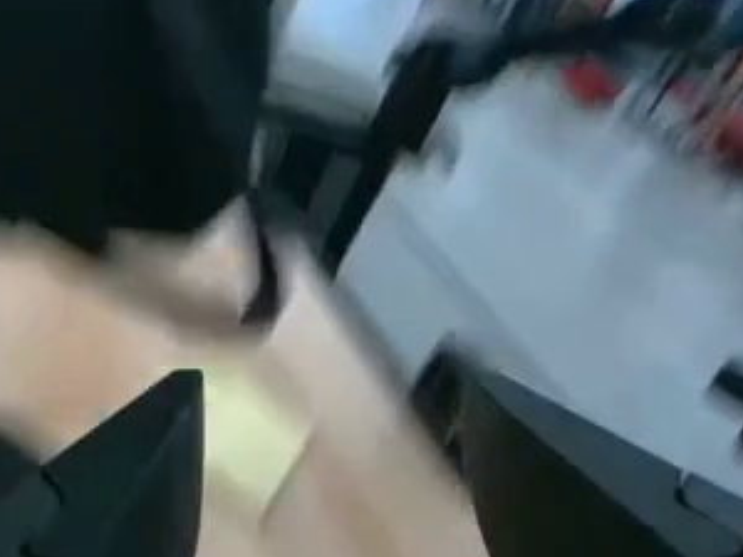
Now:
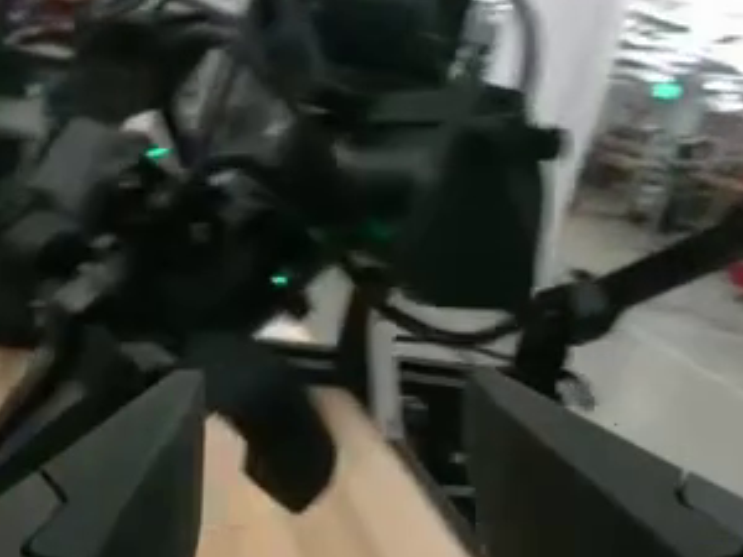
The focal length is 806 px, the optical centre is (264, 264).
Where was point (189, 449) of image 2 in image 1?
on the gripper
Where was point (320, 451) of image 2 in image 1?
moved
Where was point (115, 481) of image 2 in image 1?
on the gripper
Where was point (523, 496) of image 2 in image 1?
on the gripper
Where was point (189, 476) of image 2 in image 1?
on the gripper
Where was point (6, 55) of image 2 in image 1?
out of view
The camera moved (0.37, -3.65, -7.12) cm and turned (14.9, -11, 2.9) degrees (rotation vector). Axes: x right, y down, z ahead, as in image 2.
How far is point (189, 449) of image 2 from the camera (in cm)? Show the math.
Match in image 1: it moves with the camera, so can't triangulate
Depth by eye ≈ 8.9 cm
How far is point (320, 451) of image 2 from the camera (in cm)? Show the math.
Match in image 1: it moved, so can't triangulate
Depth by eye ≈ 26.6 cm
